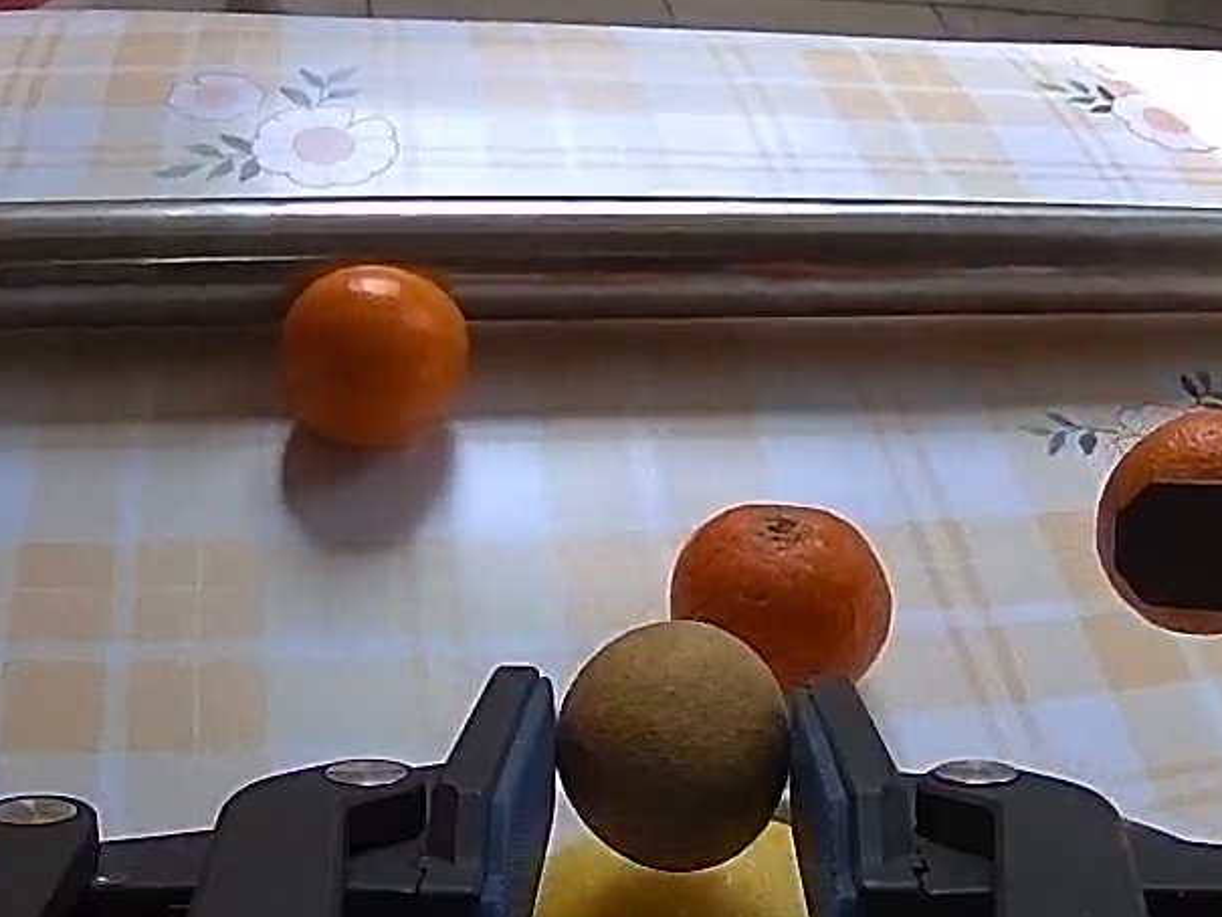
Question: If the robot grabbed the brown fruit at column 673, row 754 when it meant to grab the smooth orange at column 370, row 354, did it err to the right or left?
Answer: right

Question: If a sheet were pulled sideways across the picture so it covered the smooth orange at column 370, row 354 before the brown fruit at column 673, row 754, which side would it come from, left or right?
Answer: left

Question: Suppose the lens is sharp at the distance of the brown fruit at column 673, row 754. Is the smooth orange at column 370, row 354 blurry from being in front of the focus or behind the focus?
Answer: behind the focus

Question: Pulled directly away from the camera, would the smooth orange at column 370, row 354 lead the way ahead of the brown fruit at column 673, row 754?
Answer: yes

